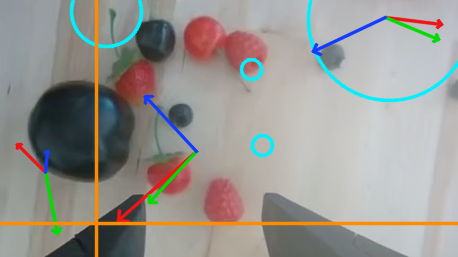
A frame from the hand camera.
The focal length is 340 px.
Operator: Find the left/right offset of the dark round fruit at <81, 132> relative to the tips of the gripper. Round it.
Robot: Left by 6cm
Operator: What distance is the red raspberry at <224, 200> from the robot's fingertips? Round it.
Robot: 9cm
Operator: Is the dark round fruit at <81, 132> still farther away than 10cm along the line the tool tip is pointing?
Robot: No
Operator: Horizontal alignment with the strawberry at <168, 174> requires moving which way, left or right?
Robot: Left
